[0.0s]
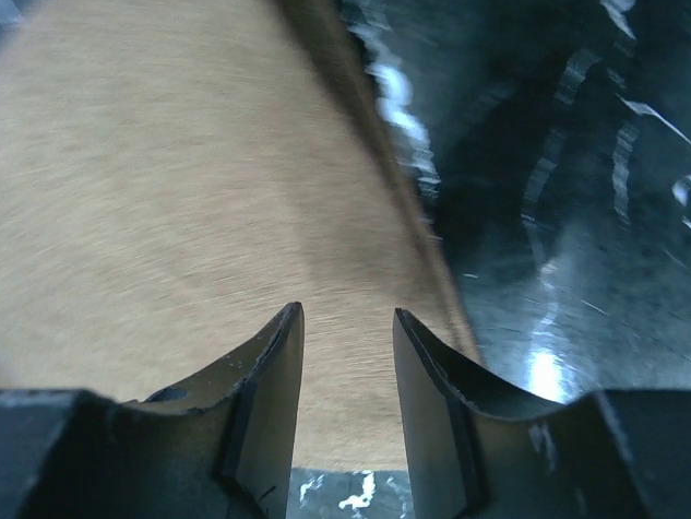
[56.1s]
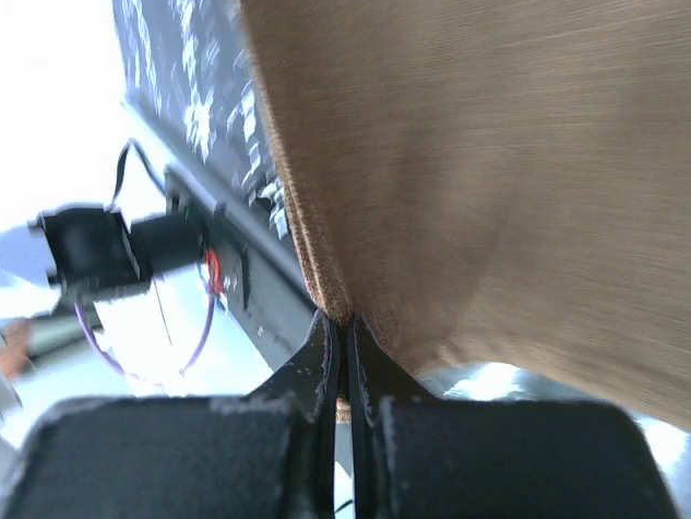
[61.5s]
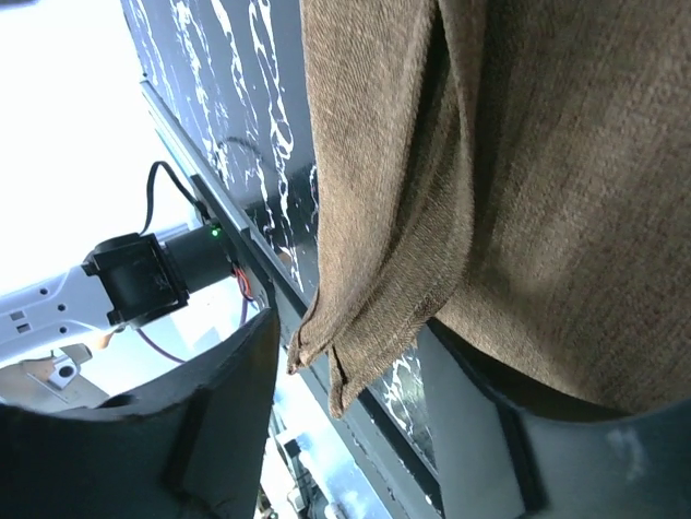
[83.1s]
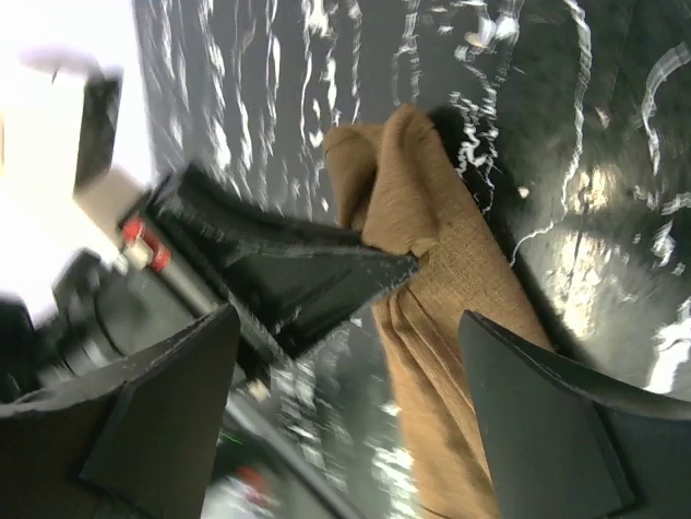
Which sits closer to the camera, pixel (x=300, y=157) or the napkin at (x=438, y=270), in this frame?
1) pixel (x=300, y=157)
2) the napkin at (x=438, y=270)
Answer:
2) the napkin at (x=438, y=270)
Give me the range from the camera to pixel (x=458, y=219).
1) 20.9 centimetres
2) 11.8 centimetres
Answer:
1) 20.9 centimetres
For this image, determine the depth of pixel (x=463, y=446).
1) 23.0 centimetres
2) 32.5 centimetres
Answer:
1) 23.0 centimetres
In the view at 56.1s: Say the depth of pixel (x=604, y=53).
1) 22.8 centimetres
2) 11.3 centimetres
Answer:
2) 11.3 centimetres
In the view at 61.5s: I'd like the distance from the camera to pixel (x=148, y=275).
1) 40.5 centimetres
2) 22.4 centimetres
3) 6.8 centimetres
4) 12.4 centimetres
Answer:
1) 40.5 centimetres
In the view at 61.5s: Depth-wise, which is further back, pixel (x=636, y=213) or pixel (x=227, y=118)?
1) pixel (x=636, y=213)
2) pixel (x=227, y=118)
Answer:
2) pixel (x=227, y=118)
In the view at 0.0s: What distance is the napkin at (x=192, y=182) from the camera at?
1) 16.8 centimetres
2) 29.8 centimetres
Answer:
1) 16.8 centimetres
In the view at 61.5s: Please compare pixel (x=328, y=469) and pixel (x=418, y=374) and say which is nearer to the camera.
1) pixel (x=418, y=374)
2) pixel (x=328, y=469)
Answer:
1) pixel (x=418, y=374)
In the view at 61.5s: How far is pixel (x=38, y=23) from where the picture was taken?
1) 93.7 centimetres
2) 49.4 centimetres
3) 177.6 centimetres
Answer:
2) 49.4 centimetres
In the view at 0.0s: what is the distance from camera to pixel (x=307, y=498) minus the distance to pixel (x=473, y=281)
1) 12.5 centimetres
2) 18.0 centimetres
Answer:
1) 12.5 centimetres
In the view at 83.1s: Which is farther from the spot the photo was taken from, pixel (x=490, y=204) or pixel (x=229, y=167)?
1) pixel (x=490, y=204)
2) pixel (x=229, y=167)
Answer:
2) pixel (x=229, y=167)
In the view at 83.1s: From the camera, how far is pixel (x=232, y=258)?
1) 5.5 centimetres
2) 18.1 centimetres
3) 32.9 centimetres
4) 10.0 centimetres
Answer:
2) 18.1 centimetres
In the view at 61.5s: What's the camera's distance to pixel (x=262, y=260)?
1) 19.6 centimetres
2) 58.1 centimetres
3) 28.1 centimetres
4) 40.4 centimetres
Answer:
4) 40.4 centimetres
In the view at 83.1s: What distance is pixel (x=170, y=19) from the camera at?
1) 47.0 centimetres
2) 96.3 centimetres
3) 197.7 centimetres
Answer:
1) 47.0 centimetres
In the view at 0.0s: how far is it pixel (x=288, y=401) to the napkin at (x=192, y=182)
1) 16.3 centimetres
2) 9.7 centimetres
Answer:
2) 9.7 centimetres
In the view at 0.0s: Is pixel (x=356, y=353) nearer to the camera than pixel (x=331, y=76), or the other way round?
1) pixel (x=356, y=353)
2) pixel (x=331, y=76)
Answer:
2) pixel (x=331, y=76)
